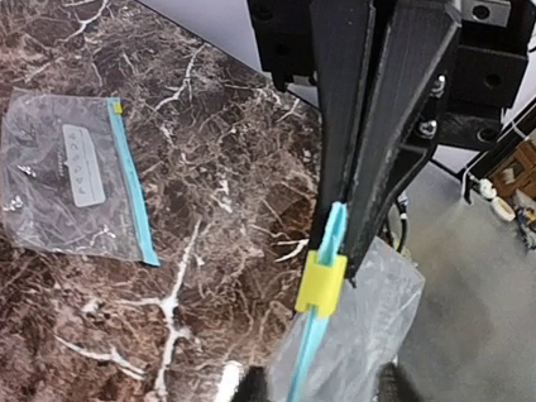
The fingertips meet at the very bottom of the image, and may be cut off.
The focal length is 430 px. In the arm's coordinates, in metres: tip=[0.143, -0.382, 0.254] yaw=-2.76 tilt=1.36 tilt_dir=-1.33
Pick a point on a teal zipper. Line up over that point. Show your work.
Teal zipper: at (118, 129)
Spot straight below the gripper: below the image
Error right in the image: about -0.100 m
Error up in the image: about 0.302 m
Image right, in the arm's axes = (cos(yaw), sin(yaw)) = (cos(-2.76), sin(-2.76)) = (-0.928, -0.372)
Image up, in the arm's axes = (-sin(yaw), cos(yaw)) = (0.372, -0.928)
Move = error right * image right + error up * image up = -0.100 * (-0.928, -0.372) + 0.302 * (0.372, -0.928) = (0.205, -0.243) m
New position = tip + move = (0.143, -0.382) + (0.205, -0.243) = (0.348, -0.625) m
Distance to move = sqrt(0.205^2 + (-0.243)^2) = 0.318 m
Lined up before moving (within 0.02 m)? 0.318 >= 0.02, so no
